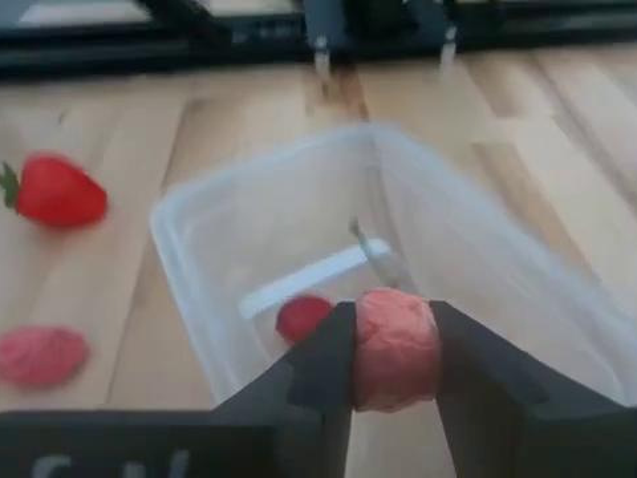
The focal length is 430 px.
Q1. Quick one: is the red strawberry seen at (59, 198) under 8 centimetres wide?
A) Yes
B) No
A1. A

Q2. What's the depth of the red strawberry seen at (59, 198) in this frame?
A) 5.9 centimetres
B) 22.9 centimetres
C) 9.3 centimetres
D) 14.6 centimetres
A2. B

